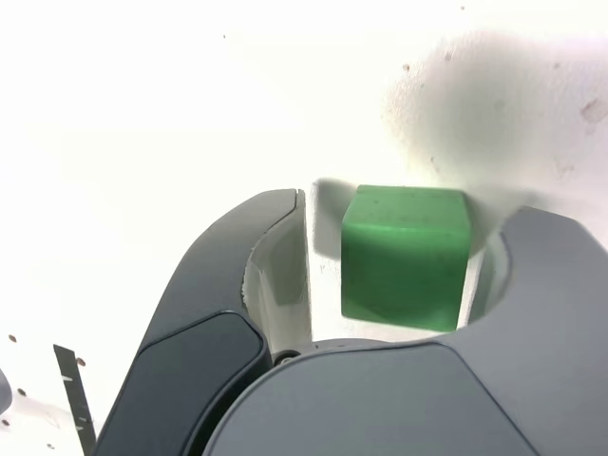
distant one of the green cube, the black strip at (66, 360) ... black strip
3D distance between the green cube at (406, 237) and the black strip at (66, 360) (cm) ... 28.4
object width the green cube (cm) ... 3.9
